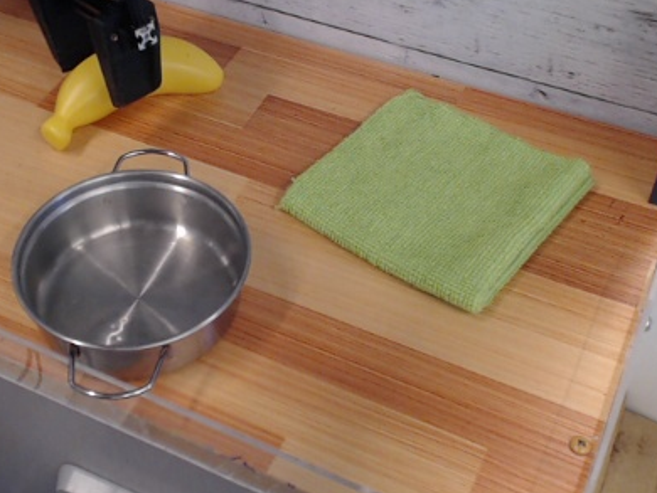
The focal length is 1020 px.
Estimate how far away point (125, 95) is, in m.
0.475
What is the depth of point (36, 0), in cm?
49.9
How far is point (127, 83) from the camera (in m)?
0.479
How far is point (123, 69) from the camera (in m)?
0.466
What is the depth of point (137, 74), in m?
0.481
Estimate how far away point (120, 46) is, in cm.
45.7
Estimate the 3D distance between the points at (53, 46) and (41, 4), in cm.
2.5
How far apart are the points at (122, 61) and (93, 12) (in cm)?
3.1
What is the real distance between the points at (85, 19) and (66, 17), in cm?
1.1
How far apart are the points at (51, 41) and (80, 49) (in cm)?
1.7
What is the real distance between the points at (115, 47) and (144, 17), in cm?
1.9
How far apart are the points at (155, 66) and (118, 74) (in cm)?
2.3
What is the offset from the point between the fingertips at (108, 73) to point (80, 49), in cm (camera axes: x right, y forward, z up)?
-1.7, 1.5, 1.4
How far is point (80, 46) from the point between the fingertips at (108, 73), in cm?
2.7
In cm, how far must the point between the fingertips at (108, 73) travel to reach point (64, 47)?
2.9
